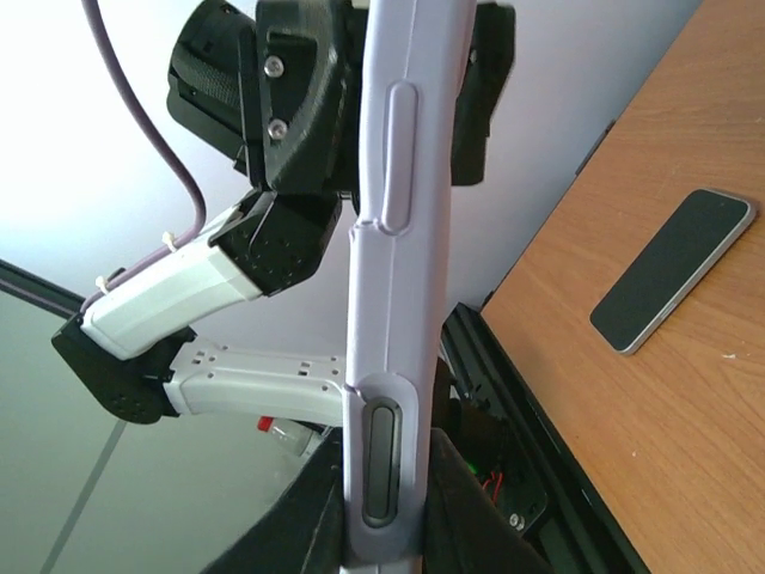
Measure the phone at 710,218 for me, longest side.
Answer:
5.8 in
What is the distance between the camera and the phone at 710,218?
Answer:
14.3 in
